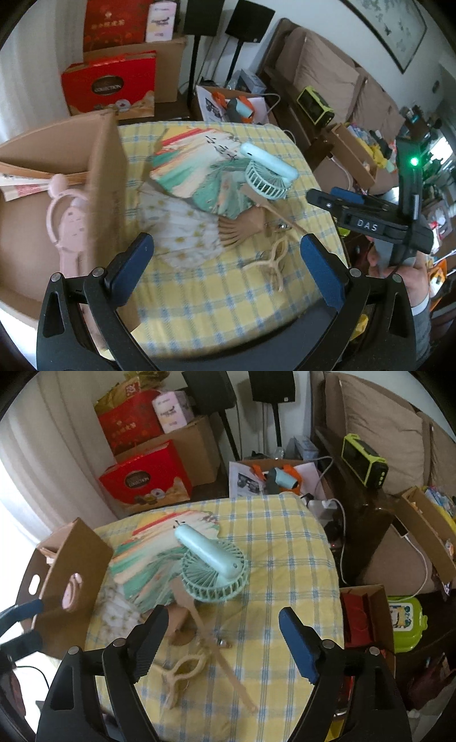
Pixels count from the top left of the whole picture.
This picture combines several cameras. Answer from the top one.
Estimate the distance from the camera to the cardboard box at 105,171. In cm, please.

Around 14.7 cm.

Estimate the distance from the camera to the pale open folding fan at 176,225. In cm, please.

Around 22.4 cm.

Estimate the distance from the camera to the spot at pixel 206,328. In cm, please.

Around 16.3 cm.

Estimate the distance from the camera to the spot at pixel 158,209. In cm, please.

Around 22.9 cm.

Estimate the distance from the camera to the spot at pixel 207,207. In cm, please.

Around 22.8 cm.

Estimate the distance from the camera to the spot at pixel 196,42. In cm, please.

Around 58.4 cm.

